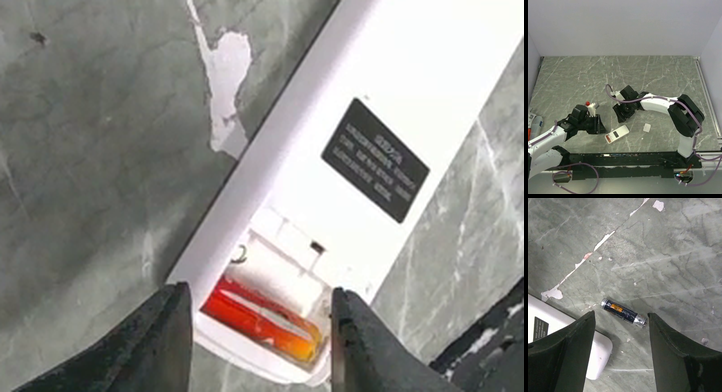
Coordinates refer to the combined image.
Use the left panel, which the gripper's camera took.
To grasp the dark rectangular label at column 379, row 161, what opening width is needed? In millimetres, please. Just the number.
17

What's the range from the camera to the dark rectangular label at column 379, row 161? In millimetres, please. Just the number.
194

Based on this photo, what's the distance between the remote control at column 391, row 79 and the dark rectangular label at column 379, row 161? In millimetres, please. Just the number.
20

